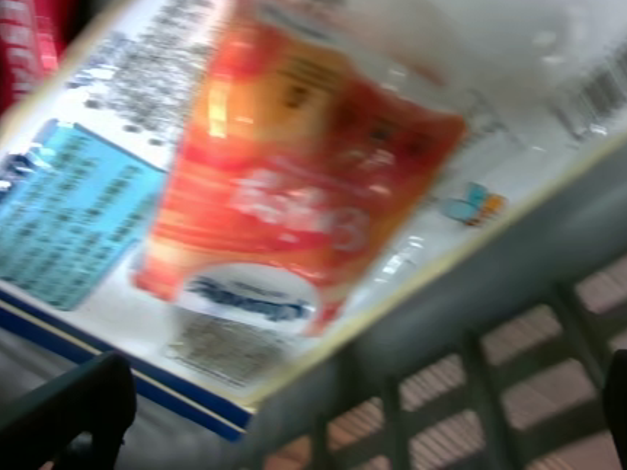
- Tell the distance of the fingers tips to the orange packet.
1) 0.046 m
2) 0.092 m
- 1
